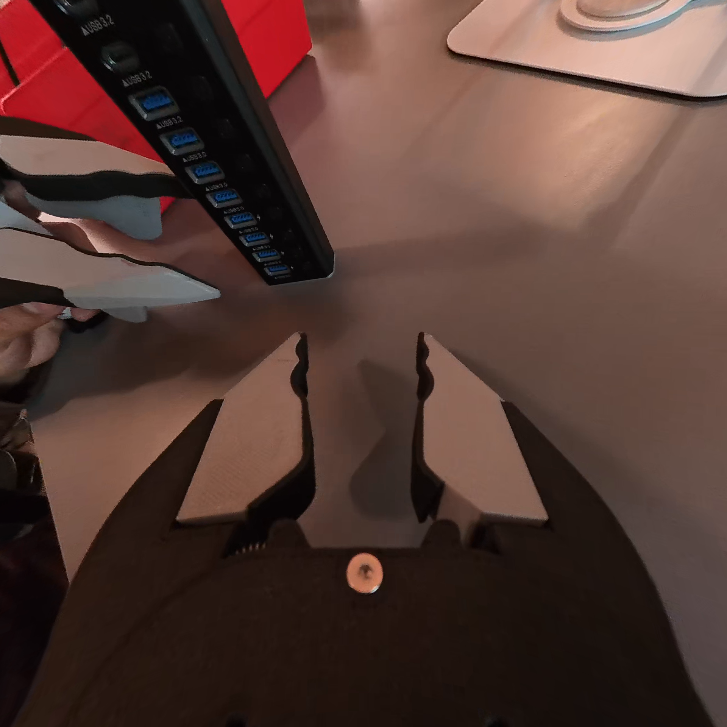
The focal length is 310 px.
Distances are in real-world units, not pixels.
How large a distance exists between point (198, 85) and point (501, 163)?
0.611 feet

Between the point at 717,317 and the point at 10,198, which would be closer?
the point at 717,317

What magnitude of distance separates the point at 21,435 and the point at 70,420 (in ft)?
5.23

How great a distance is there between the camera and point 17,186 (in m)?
0.16

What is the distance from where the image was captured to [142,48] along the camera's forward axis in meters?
0.10

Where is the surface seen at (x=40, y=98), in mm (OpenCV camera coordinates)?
(-195, -160, 184)

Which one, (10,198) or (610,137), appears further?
(610,137)

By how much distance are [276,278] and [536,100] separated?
22.9 cm

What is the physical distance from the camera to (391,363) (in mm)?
172

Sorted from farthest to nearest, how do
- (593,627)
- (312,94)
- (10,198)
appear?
1. (312,94)
2. (10,198)
3. (593,627)

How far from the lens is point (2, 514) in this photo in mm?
401

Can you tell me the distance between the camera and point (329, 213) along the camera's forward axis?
0.23 m

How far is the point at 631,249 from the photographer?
164 mm

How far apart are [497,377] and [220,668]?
0.487 feet

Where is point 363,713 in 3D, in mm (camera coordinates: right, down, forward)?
(0, 43, 37)

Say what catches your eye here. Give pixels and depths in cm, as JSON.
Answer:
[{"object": "black hub", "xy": [220, 157], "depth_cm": 13.2}, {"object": "grey table", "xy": [511, 275], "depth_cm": 17.5}]

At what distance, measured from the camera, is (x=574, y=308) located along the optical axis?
160mm

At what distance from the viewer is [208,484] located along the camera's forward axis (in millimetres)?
68
